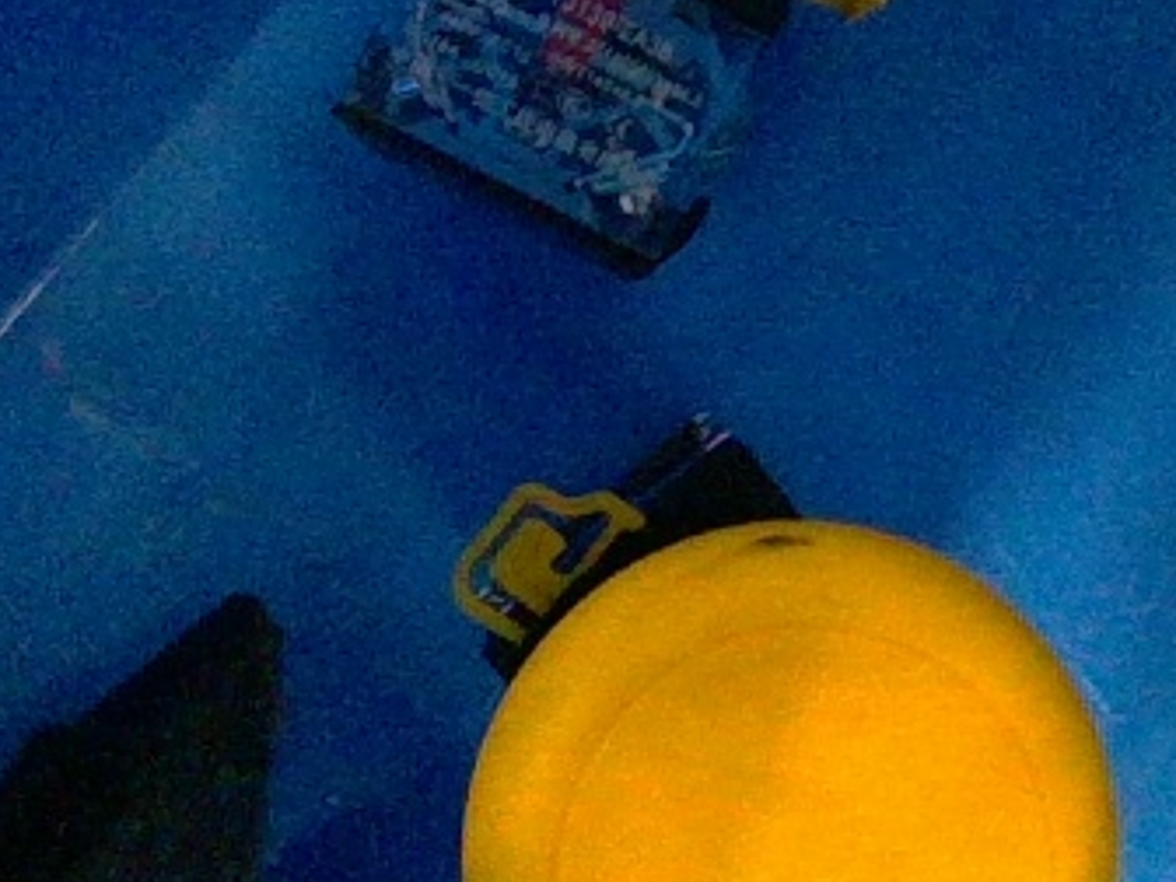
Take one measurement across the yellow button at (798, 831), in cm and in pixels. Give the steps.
Physical size ≈ 3.8 cm
Edges: (463, 831), (1118, 831)
Apparent size = 1118 − 463 = 655 px
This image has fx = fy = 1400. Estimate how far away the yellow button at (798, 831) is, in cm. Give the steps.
Distance from the camera = focal length × physical size ÷ apparent size = 1400 × 3.8 ÷ 655 = 8.1 cm
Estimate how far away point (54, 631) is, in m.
0.142
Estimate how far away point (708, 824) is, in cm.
7.6
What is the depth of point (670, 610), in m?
0.079
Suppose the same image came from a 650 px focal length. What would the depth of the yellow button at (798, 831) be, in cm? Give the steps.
Distance from the camera = focal length × physical size ÷ apparent size = 650 × 3.8 ÷ 655 = 3.8 cm
